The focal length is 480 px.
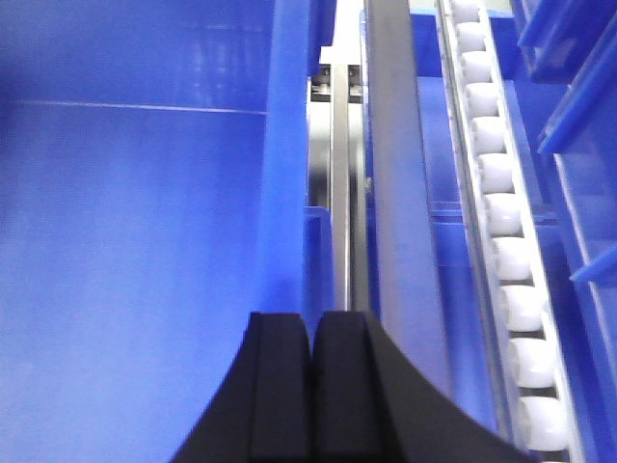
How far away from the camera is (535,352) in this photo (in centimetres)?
29.9

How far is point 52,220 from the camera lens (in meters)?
0.320

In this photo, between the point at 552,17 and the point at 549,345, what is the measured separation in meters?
0.224

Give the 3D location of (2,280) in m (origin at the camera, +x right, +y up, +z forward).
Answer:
(-0.176, -0.037, 0.276)

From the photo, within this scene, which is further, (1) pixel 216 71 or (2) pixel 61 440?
(1) pixel 216 71

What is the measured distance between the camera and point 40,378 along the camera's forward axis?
10.89 inches

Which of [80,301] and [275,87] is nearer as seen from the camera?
[275,87]

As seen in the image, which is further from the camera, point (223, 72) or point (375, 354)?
point (223, 72)

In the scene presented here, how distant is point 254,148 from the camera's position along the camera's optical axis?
0.349 m

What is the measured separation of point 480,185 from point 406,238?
9.9 centimetres

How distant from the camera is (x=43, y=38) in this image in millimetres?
298

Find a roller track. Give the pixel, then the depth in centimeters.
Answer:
[493,193], 35.9 centimeters

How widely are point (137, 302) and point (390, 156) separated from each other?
0.192 meters

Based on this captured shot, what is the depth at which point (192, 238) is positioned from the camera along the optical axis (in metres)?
0.316

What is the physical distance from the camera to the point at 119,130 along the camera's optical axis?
351 millimetres

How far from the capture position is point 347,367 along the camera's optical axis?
9.4 cm

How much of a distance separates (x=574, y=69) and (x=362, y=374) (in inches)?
13.61

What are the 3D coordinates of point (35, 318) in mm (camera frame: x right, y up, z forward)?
(-166, -62, 291)
